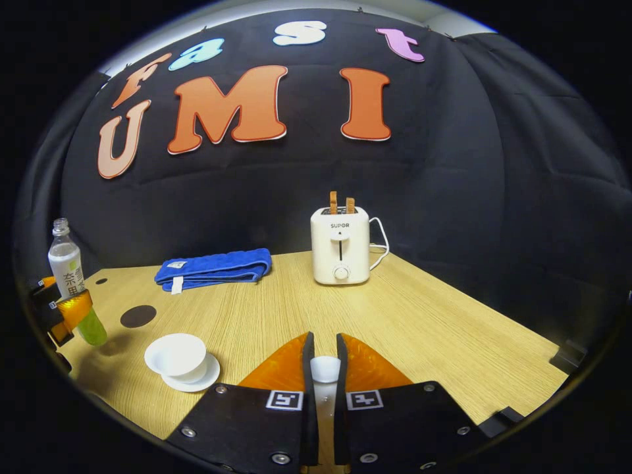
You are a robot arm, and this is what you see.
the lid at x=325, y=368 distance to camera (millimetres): 99
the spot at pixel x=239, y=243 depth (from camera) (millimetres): 680
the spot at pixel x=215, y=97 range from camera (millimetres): 478
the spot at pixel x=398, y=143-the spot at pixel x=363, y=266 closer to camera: spot at pixel x=363, y=266
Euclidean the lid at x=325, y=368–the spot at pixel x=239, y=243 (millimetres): 640
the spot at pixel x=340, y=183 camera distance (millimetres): 657
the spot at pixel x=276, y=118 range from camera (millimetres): 543
